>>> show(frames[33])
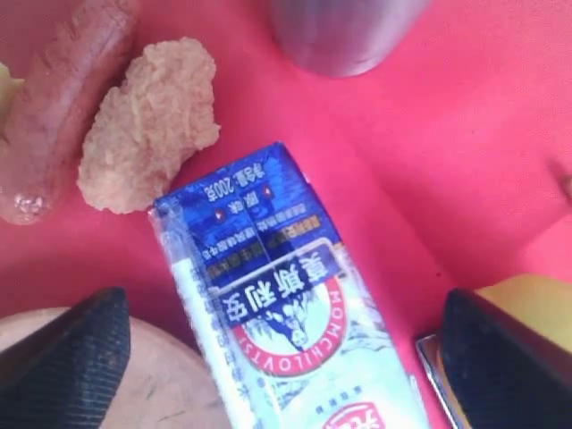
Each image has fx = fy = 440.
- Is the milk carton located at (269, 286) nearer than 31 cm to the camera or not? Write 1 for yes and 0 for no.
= 1
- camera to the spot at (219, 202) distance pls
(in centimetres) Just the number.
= 12.9
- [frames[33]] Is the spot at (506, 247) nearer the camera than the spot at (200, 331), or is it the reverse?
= spot at (200, 331)
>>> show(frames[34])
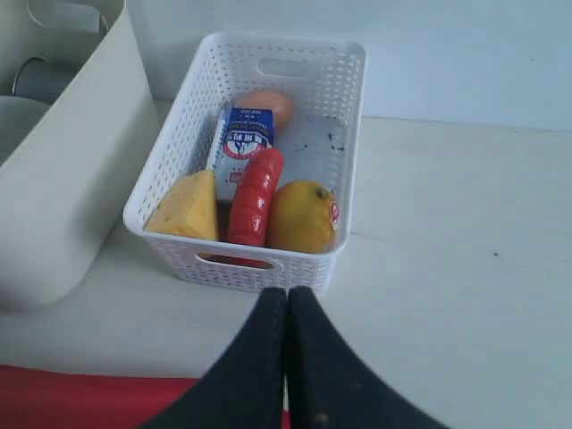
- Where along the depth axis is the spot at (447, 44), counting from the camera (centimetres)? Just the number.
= 36.6
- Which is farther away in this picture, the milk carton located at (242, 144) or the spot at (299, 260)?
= milk carton located at (242, 144)
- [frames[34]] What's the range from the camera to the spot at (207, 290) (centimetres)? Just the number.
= 34.6
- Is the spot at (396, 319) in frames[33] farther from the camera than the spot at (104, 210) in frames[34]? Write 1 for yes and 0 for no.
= 0
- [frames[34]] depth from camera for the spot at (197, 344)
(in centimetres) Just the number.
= 32.3
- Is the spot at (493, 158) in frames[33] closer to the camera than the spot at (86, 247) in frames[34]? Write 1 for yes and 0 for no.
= 1
